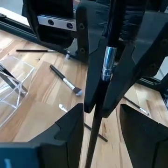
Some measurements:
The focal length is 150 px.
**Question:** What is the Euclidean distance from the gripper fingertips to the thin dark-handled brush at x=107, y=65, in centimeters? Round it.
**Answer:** roughly 3 cm

